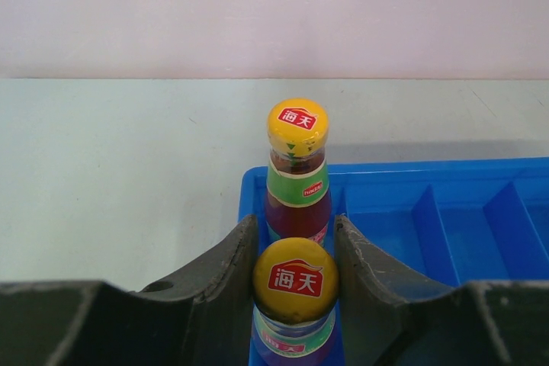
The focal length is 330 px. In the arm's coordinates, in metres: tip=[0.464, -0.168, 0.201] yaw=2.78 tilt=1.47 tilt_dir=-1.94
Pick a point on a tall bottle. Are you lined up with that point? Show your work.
Tall bottle: pixel (297, 198)
Going straight down, the gripper lands at: (292, 314)
Offset right in the image ≈ 0.002 m
Offset up in the image ≈ 0.039 m
Image right, in the arm's axes = (cos(yaw), sin(yaw)) = (cos(2.78), sin(2.78)) = (-0.935, 0.354)
Image up, in the arm's axes = (-sin(yaw), cos(yaw)) = (-0.354, -0.935)
Move = offset right × image right + offset up × image up = 0.002 × (-0.935, 0.354) + 0.039 × (-0.354, -0.935) = (-0.016, -0.036) m
Target = tip + move = (0.464, -0.168) + (-0.016, -0.036) = (0.448, -0.204) m
Distance to move = √((-0.016)² + (-0.036)²) = 0.039 m
Lined up (within 0.02 m)? 0.039 ≥ 0.02, so no
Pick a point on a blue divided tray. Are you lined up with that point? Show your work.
Blue divided tray: pixel (511, 219)
Going straight down, the gripper lands at: (292, 314)
Offset right in the image ≈ 0.212 m
Offset up in the image ≈ 0.078 m
Image right, in the arm's axes = (cos(yaw), sin(yaw)) = (cos(2.78), sin(2.78)) = (-0.935, 0.354)
Image up, in the arm's axes = (-sin(yaw), cos(yaw)) = (-0.354, -0.935)
Move = offset right × image right + offset up × image up = 0.212 × (-0.935, 0.354) + 0.078 × (-0.354, -0.935) = (-0.226, 0.002) m
Target = tip + move = (0.464, -0.168) + (-0.226, 0.002) = (0.238, -0.166) m
Distance to move = √((-0.226)² + 0.002²) = 0.226 m
Lined up (within 0.02 m)? 0.226 ≥ 0.02, so no
